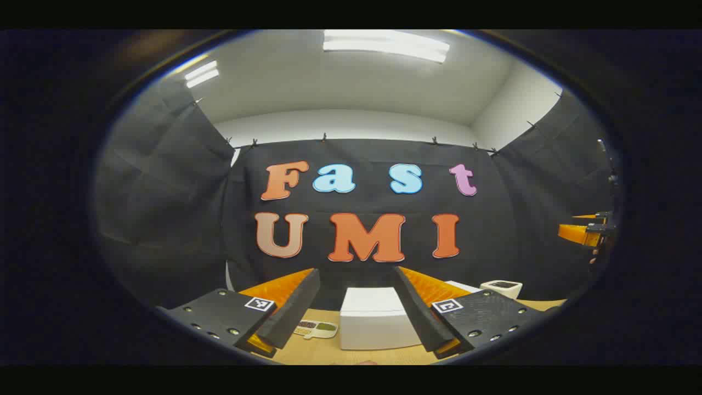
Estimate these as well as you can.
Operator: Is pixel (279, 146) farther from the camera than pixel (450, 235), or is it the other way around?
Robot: pixel (279, 146)
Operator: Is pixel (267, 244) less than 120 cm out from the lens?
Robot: yes
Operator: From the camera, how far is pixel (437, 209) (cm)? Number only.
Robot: 76.9
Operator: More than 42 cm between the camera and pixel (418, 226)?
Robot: yes
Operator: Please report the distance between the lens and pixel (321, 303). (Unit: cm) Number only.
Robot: 69.5
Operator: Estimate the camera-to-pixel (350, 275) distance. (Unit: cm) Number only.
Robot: 72.2
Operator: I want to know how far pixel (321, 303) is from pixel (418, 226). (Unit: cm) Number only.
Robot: 61.9
